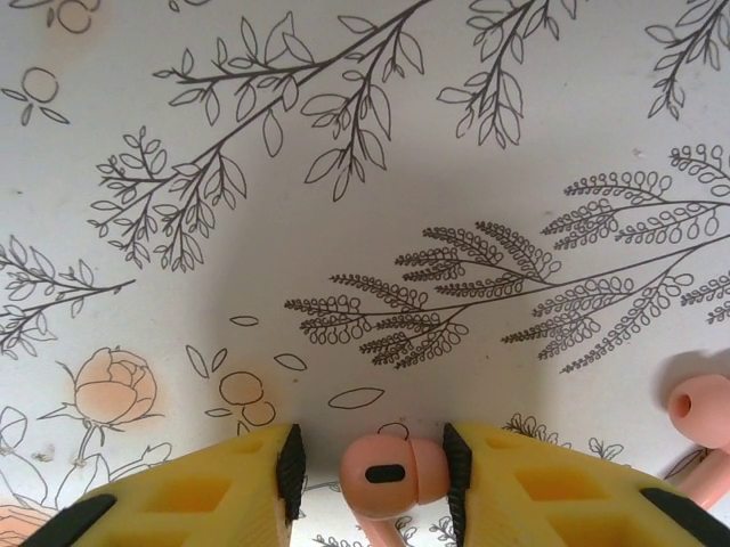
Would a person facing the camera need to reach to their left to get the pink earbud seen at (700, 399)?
yes

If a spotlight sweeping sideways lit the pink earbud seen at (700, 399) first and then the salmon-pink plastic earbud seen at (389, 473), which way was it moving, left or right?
left

